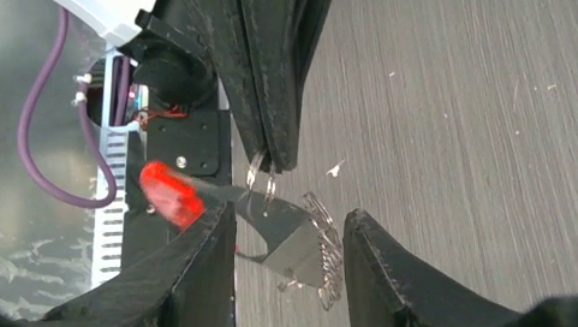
Q: camera to the point at column 333, row 129 distance pls
a) 52 cm
b) 196 cm
c) 101 cm
A: a
Q: Give the range difference of the point at column 147, row 17 relative to the point at column 427, row 287.
a) 17 cm
b) 5 cm
c) 9 cm
d) 30 cm
A: d
Q: I'd like to know which is nearer the camera: the point at column 230, row 27 or the point at column 538, row 265.
a) the point at column 230, row 27
b) the point at column 538, row 265
A: a
